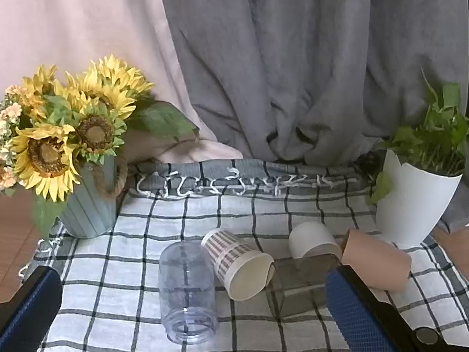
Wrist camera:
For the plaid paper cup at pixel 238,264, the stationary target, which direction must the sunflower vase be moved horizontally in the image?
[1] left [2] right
[2]
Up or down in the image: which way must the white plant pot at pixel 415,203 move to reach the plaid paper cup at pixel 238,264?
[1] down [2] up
[1]
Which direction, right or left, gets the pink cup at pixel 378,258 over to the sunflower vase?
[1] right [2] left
[2]
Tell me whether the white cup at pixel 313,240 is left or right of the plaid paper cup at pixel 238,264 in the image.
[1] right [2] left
[1]
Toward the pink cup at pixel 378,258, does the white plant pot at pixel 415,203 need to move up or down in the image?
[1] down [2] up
[1]
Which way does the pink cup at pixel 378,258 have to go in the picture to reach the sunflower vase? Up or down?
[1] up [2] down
[1]
